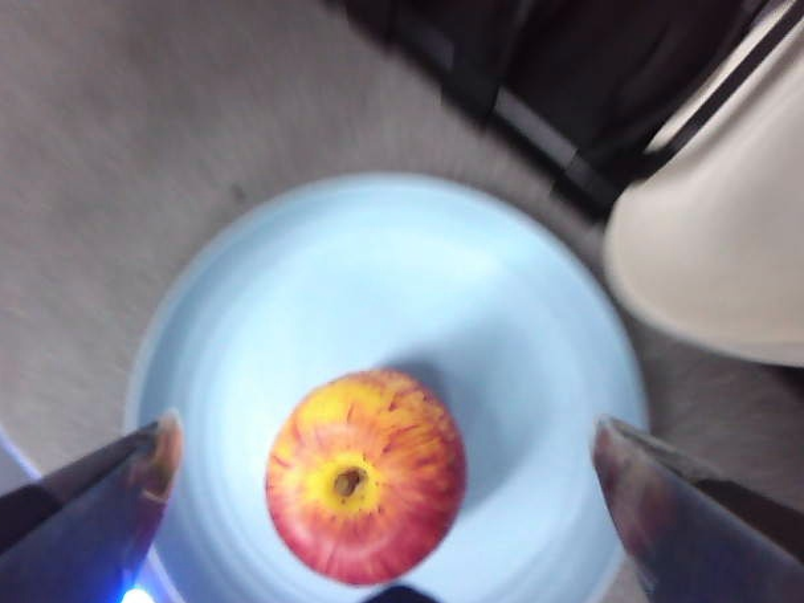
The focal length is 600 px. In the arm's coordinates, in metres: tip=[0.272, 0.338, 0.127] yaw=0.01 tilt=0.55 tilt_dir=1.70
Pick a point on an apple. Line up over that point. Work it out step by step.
Apple: at (367, 460)
Spot straight below the gripper: (399, 429)
Error right in the picture ≈ -0.010 m
Error up in the picture ≈ -0.010 m
Picture right, in the arm's axes = (cos(yaw), sin(yaw)) = (cos(0.01), sin(0.01)) = (1.000, 0.010)
Picture up, in the arm's axes = (-sin(yaw), cos(yaw)) = (-0.010, 1.000)
Move = error right × picture right + error up × picture up = -0.010 × (1.000, 0.010) + (-0.010) × (-0.010, 1.000) = (-0.010, -0.010) m
Target = tip + move = (0.272, 0.338) + (-0.010, -0.010) = (0.262, 0.328) m
Distance to move = √((-0.010)² + (-0.010)²) = 0.014 m
Lined up before moving (within 0.02 m)? 0.014 < 0.02, so yes
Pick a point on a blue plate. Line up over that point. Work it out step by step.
Blue plate: at (416, 274)
Spot straight below the gripper: (399, 429)
Error right in the picture ≈ 0.003 m
Error up in the picture ≈ 0.063 m
Picture right, in the arm's axes = (cos(yaw), sin(yaw)) = (cos(0.01), sin(0.01)) = (1.000, 0.010)
Picture up, in the arm's axes = (-sin(yaw), cos(yaw)) = (-0.010, 1.000)
Move = error right × picture right + error up × picture up = 0.003 × (1.000, 0.010) + 0.063 × (-0.010, 1.000) = (0.002, 0.063) m
Target = tip + move = (0.272, 0.338) + (0.002, 0.063) = (0.274, 0.401) m
Distance to move = √(0.002² + 0.063²) = 0.063 m
Lined up before moving (within 0.02 m)? 0.063 ≥ 0.02, so no
